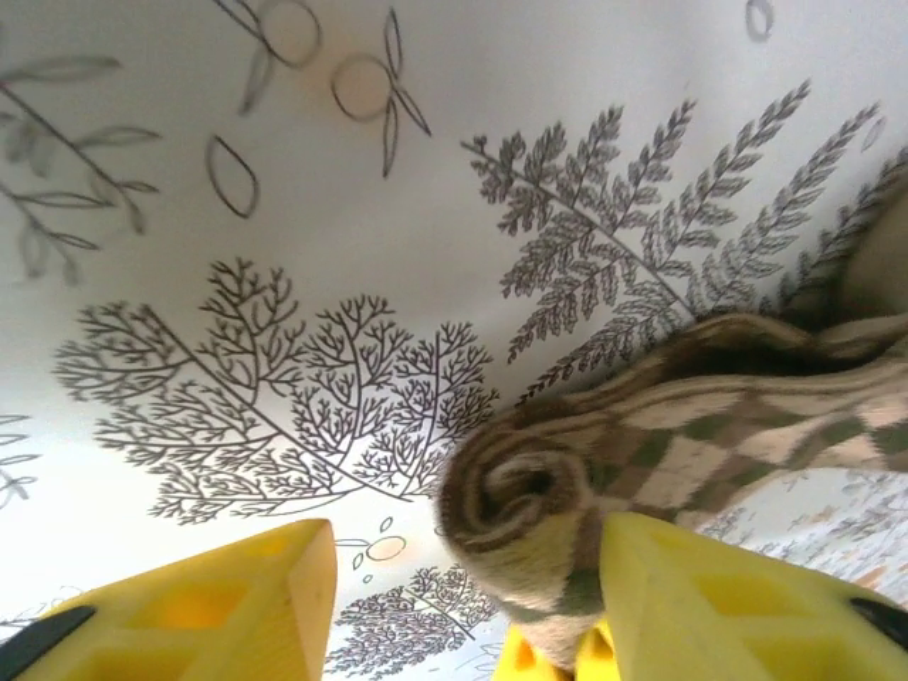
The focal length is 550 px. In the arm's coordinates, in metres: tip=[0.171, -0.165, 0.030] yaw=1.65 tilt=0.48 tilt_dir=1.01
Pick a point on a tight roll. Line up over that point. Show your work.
Tight roll: pixel (528, 514)
Where the gripper would land: (463, 531)
Gap right in the image ≈ 0.012 m
Gap up in the image ≈ 0.000 m
Image right, in the arm's axes = (cos(yaw), sin(yaw)) = (cos(1.65), sin(1.65)) = (-0.079, 0.997)
Image up, in the arm's axes = (-sin(yaw), cos(yaw)) = (-0.997, -0.079)
Move = gap right × image right + gap up × image up = 0.012 × (-0.079, 0.997) + 0.000 × (-0.997, -0.079) = (-0.001, 0.012) m
New position = tip + move = (0.171, -0.165) + (-0.001, 0.012) = (0.170, -0.153) m
Distance to move = √((-0.001)² + 0.012²) = 0.012 m
Lined up before the move (within 0.02 m)? 0.012 < 0.02, so yes
